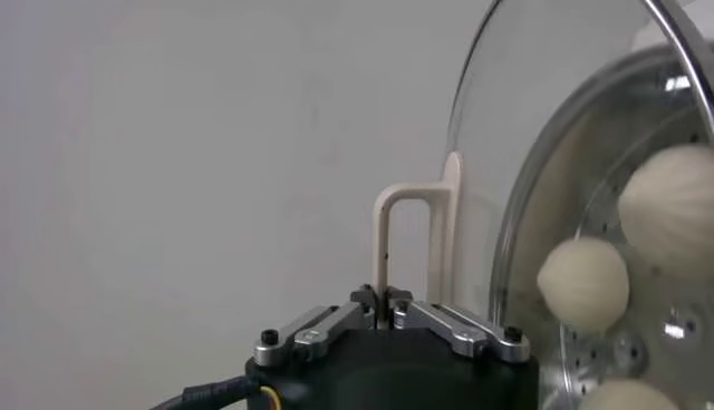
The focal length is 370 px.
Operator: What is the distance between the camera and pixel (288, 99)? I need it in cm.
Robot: 53.7cm
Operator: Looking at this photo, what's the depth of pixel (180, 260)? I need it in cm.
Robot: 55.2cm
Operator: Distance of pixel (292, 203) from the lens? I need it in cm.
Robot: 54.6cm
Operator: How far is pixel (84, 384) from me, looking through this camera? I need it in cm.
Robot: 56.3cm
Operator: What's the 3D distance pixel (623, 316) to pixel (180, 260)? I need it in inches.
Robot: 21.6in
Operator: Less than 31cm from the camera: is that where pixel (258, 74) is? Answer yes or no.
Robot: No
